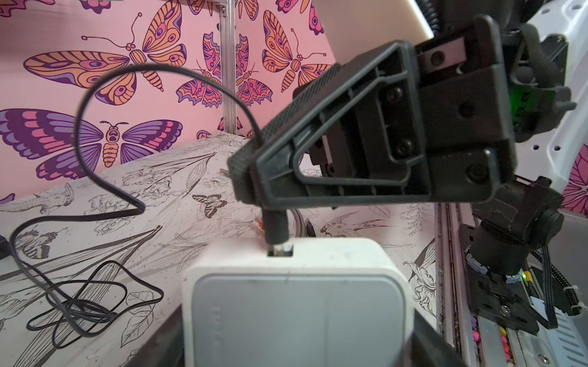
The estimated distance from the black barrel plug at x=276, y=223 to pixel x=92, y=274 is 38 centimeters.
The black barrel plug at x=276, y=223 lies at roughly 8 centimeters from the camera.
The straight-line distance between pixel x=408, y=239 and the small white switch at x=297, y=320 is 43 centimeters.
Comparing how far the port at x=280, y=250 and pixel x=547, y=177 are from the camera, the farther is pixel x=547, y=177.
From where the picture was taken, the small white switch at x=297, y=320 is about 7 centimeters away.
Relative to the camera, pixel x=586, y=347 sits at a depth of 30 centimeters.
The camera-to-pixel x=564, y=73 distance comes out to 20 centimeters.
